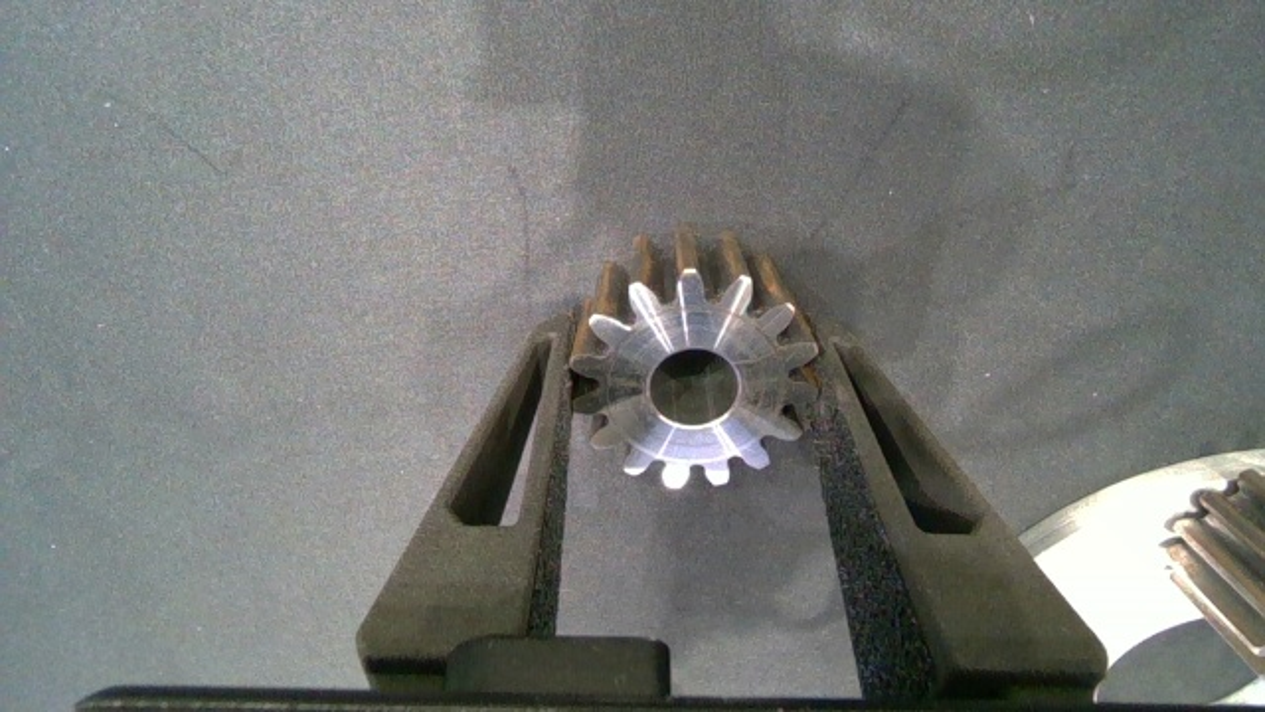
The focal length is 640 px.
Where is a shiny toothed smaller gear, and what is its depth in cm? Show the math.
Position in the image: (692, 396)
Endpoints: (615, 446), (775, 305)
Size in pixels = sqrt((775 - 615)^2 + (446 - 305)^2) = 213 px
Real size ≈ 3.7 cm
Depth = focal length * real size / size in pixels = 640 * 3.7 / 213 = 11.1 cm
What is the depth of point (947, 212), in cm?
11.9
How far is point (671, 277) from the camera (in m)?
0.12
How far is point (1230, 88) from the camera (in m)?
0.11
